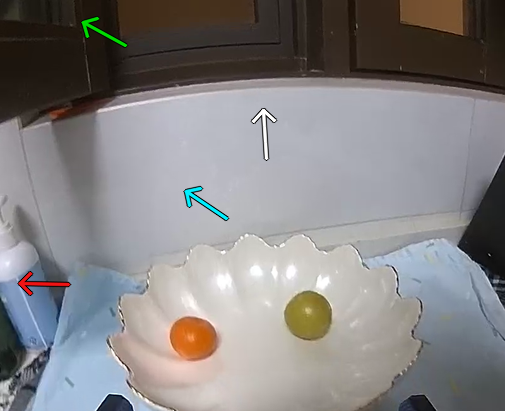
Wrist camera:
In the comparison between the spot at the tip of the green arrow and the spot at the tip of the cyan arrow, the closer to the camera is the spot at the tip of the green arrow.
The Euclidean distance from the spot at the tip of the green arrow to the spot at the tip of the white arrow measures 22.0 centimeters.
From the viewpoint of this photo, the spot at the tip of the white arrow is 43.3 centimeters away.
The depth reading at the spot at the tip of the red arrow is 34.7 centimeters.
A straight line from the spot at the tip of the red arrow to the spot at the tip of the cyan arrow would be 21.1 centimeters long.
